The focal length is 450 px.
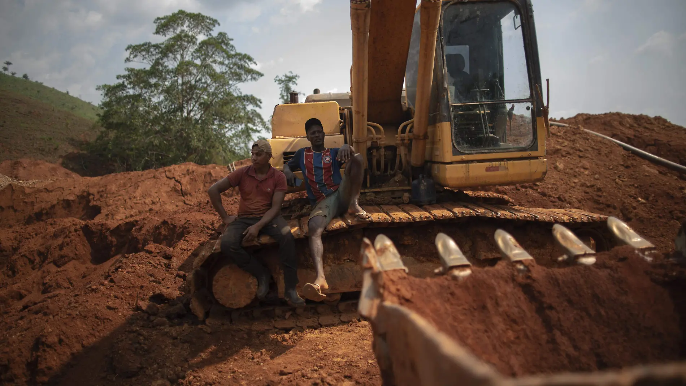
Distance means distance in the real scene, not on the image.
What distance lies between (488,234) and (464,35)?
2209 millimetres

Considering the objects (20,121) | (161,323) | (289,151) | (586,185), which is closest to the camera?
(161,323)

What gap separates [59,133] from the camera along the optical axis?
21109mm

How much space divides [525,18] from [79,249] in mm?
7229

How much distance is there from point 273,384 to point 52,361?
2.06 meters

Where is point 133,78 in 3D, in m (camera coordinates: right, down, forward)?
(-7.62, -4.15, 16.30)

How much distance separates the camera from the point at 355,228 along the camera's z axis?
4520 millimetres

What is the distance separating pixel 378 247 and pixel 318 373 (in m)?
1.67

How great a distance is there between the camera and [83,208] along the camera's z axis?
32.0 feet

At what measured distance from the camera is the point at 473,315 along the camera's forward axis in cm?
197

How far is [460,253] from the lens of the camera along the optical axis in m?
2.31

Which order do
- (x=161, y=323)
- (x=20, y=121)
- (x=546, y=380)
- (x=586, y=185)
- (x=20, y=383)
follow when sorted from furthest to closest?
(x=20, y=121)
(x=586, y=185)
(x=161, y=323)
(x=20, y=383)
(x=546, y=380)

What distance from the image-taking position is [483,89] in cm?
492

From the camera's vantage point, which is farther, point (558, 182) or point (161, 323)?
point (558, 182)

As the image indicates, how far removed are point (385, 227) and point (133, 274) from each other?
10.3 ft

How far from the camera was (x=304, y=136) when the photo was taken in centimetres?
570

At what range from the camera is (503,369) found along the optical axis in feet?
5.85

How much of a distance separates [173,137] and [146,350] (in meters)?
13.0

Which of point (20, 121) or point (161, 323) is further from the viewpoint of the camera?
point (20, 121)

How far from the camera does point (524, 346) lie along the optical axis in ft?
6.37

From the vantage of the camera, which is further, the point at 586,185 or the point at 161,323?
the point at 586,185

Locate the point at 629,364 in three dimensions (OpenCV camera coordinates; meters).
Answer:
(1.20, 0.72, 1.88)

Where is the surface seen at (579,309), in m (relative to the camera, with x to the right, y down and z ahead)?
(1.08, 0.53, 2.06)
